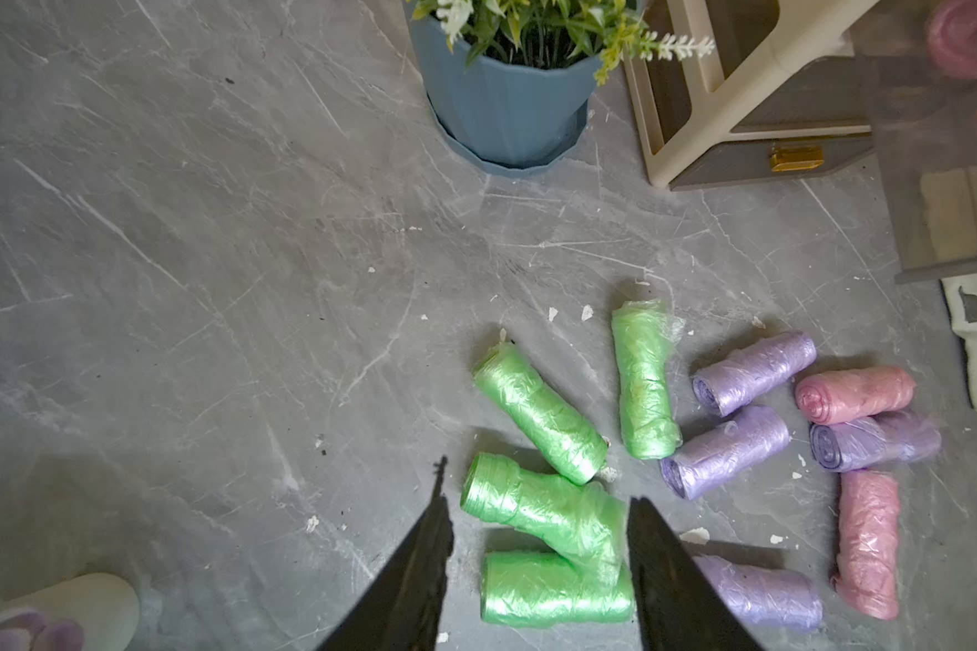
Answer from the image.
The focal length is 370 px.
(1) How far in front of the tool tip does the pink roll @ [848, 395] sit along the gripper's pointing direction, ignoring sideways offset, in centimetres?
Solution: 18 centimetres
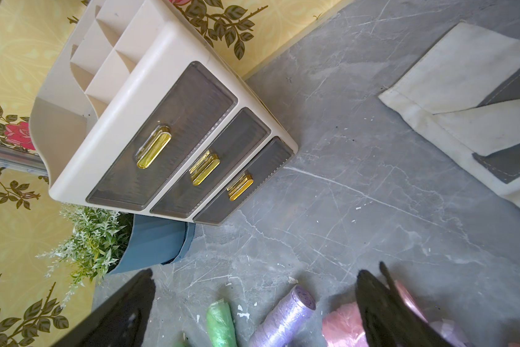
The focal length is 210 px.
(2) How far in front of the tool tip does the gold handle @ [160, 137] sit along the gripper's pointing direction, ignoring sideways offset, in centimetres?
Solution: 13 centimetres
